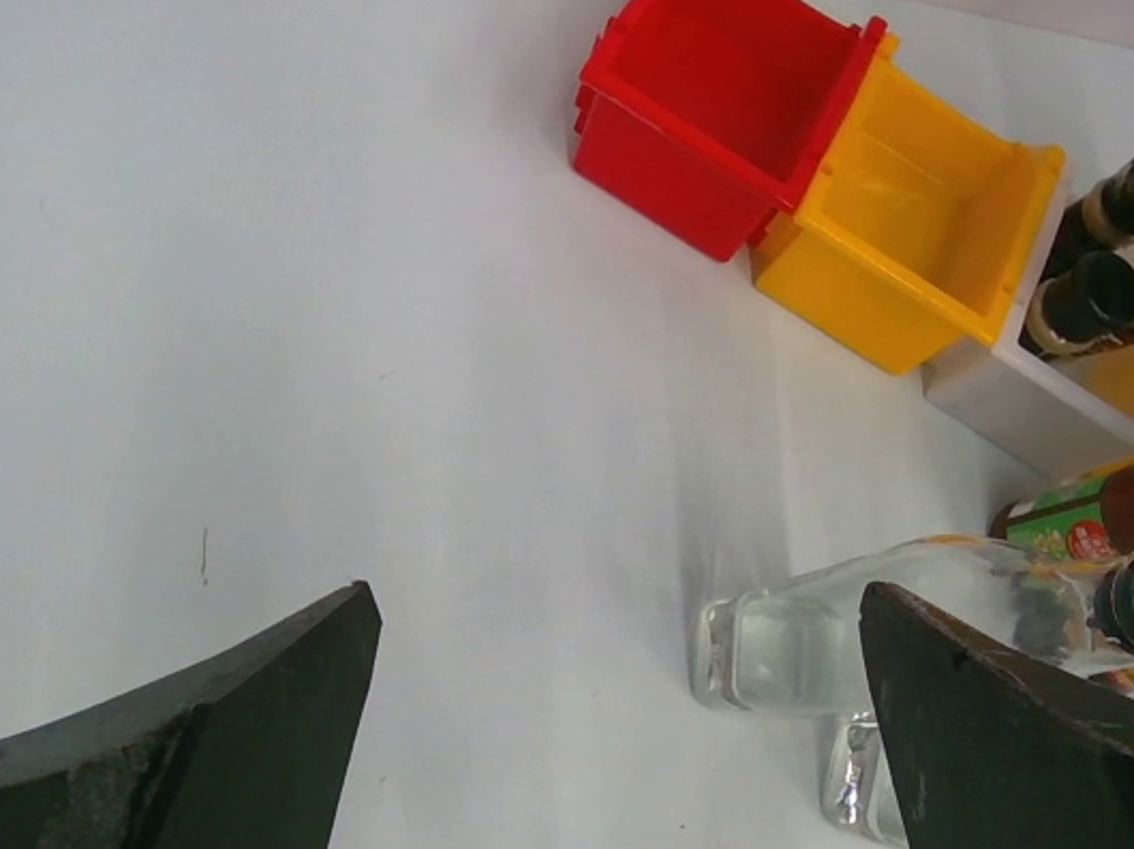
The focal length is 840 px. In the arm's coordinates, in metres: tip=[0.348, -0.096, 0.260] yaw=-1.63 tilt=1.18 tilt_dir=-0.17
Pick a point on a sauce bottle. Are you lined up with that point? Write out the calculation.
Sauce bottle: at (1096, 518)
Where the gripper would land if it went straight down: (473, 692)
Error right in the image ≈ 0.293 m
Error up in the image ≈ 0.082 m
Image right, in the arm's axes = (cos(yaw), sin(yaw)) = (cos(-1.63), sin(-1.63)) = (-0.059, -0.998)
Image up, in the arm's axes = (-sin(yaw), cos(yaw)) = (0.998, -0.059)
Move = error right × image right + error up × image up = 0.293 × (-0.059, -0.998) + 0.082 × (0.998, -0.059) = (0.065, -0.297) m
Target = tip + move = (0.348, -0.096) + (0.065, -0.297) = (0.413, -0.393) m
Distance to move = √(0.065² + (-0.297)²) = 0.304 m
Lined up (within 0.02 m)? 0.304 ≥ 0.02, so no
